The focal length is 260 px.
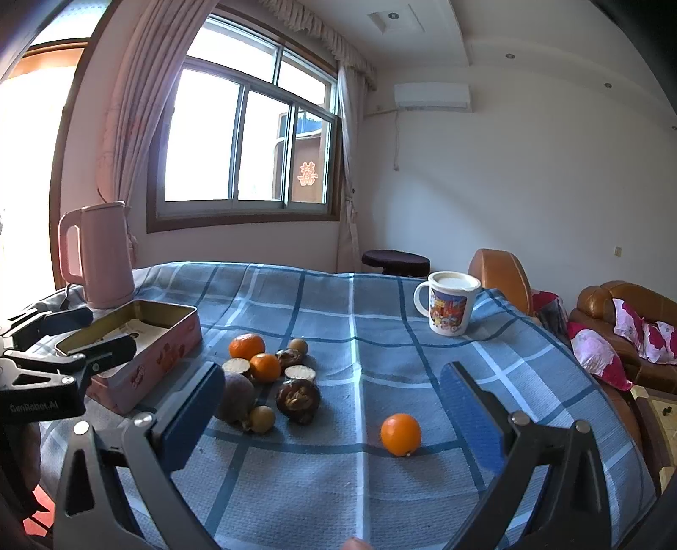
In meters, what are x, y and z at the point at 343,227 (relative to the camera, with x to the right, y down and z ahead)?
(0.128, -0.627, 2.582)

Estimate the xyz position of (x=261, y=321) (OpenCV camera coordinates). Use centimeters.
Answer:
(-11.8, 5.4, 42.6)

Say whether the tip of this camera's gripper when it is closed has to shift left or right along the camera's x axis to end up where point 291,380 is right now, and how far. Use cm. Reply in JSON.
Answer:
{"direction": "left", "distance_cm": 3.9}

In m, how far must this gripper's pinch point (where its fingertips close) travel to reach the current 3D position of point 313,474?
0.116

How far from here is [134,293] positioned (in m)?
0.484

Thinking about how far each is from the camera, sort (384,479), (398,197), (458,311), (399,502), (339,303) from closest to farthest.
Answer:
(399,502) → (384,479) → (458,311) → (339,303) → (398,197)

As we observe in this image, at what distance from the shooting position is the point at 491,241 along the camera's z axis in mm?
2071

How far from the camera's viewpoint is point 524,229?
6.071 ft

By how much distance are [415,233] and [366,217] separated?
0.568 metres

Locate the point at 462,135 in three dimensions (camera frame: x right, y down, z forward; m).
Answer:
(1.271, -1.488, 1.941)

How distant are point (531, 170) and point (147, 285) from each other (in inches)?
109.53

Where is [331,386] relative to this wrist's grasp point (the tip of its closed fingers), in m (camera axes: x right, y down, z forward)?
(-0.001, 0.075, 0.153)

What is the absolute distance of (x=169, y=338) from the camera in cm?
27.7

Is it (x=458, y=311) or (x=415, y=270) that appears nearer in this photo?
(x=458, y=311)

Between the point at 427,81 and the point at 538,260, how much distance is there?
2126mm

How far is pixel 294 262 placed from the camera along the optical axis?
213.7cm

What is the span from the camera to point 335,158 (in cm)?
231.8

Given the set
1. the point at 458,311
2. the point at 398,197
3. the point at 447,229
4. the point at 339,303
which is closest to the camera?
the point at 458,311

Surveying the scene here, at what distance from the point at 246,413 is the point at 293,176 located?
2.125 m

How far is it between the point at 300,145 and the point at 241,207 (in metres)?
0.895

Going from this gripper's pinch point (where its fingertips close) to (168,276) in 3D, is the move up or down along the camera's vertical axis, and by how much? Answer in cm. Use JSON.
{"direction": "up", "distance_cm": 6.8}

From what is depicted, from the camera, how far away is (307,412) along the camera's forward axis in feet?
0.727

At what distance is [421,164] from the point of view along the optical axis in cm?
226.4

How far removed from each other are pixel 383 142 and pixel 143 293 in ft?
8.761

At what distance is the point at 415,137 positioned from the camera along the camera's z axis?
2.200 metres

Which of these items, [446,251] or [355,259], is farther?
[355,259]

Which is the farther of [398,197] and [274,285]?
[398,197]
